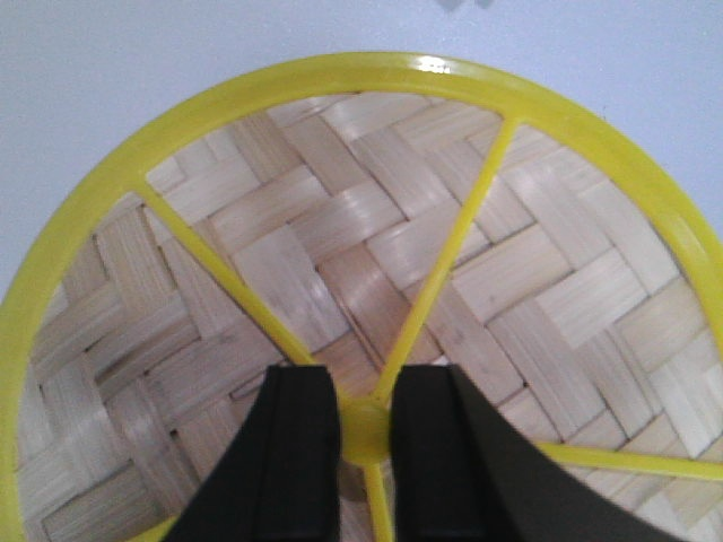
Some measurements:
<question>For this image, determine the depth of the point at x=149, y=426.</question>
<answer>13.3 cm</answer>
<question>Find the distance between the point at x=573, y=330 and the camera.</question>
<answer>14.4 cm</answer>
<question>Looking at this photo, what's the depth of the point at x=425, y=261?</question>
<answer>14.6 cm</answer>
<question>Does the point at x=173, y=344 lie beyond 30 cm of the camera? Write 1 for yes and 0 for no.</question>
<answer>0</answer>
